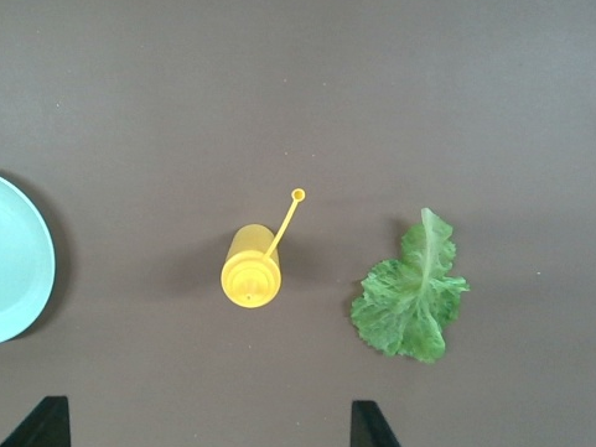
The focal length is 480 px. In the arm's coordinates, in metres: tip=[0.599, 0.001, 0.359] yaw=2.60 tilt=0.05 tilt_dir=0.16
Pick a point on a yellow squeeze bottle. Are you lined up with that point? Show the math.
Yellow squeeze bottle: at (249, 274)
Going straight down, the gripper lands at: (239, 273)
Offset right in the image ≈ 0.008 m
Offset up in the image ≈ -0.001 m
Image right, in the arm's axes = (cos(yaw), sin(yaw)) = (cos(2.60), sin(2.60)) = (-0.857, 0.516)
Image up, in the arm's axes = (-sin(yaw), cos(yaw)) = (-0.516, -0.857)
Move = offset right × image right + offset up × image up = 0.008 × (-0.857, 0.516) + (-0.001) × (-0.516, -0.857) = (-0.006, 0.005) m
Goal = tip + move = (0.599, 0.001) + (-0.006, 0.005) = (0.593, 0.006) m
Distance to move = √((-0.006)² + 0.005²) = 0.008 m
Lined up (within 0.02 m)? 0.008 < 0.02, so yes
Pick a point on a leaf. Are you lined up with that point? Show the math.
Leaf: at (409, 301)
Going straight down, the gripper lands at: (239, 273)
Offset right in the image ≈ 0.174 m
Offset up in the image ≈ -0.062 m
Image right, in the arm's axes = (cos(yaw), sin(yaw)) = (cos(2.60), sin(2.60)) = (-0.857, 0.516)
Image up, in the arm's axes = (-sin(yaw), cos(yaw)) = (-0.516, -0.857)
Move = offset right × image right + offset up × image up = 0.174 × (-0.857, 0.516) + (-0.062) × (-0.516, -0.857) = (-0.117, 0.143) m
Goal = tip + move = (0.599, 0.001) + (-0.117, 0.143) = (0.482, 0.144) m
Distance to move = √((-0.117)² + 0.143²) = 0.185 m
Lined up (within 0.02 m)? 0.185 ≥ 0.02, so no
